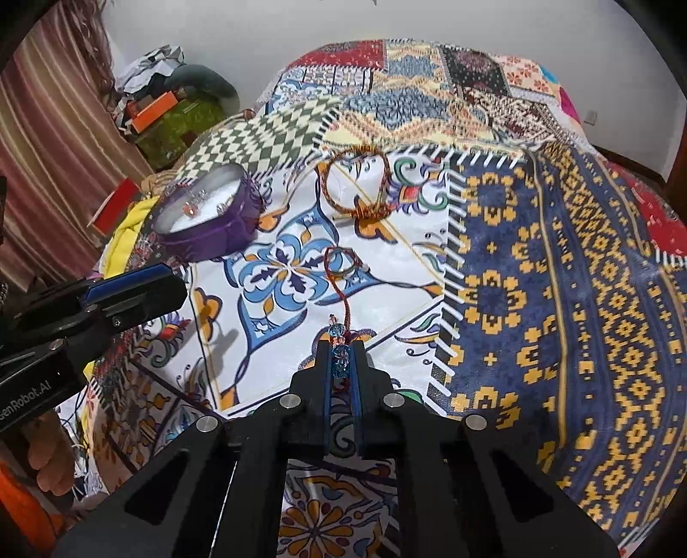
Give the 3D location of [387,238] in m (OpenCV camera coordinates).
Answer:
(0.034, -0.029, 0.167)

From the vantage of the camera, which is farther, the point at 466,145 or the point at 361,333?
the point at 466,145

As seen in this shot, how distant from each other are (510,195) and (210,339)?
0.708 feet

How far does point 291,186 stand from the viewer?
0.680 feet

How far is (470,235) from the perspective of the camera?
14.8 centimetres

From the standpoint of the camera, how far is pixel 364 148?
18.2 centimetres

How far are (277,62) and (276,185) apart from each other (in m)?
1.449

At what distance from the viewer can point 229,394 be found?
0.128 meters

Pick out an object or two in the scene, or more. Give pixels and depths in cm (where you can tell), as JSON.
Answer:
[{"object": "purple heart-shaped tin", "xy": [214, 231], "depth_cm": 17.6}, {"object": "red cord bracelet", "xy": [342, 295]}]

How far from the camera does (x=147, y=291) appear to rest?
0.323ft

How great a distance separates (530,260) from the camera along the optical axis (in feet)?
0.423

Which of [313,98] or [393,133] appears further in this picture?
[313,98]

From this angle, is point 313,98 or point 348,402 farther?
point 313,98

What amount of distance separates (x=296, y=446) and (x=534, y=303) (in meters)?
0.133

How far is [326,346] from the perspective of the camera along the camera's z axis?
11.4 centimetres

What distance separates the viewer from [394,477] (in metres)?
0.092

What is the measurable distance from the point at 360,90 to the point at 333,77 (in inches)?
3.26

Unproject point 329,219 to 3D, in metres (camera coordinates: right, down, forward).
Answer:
(-0.004, -0.045, 0.181)
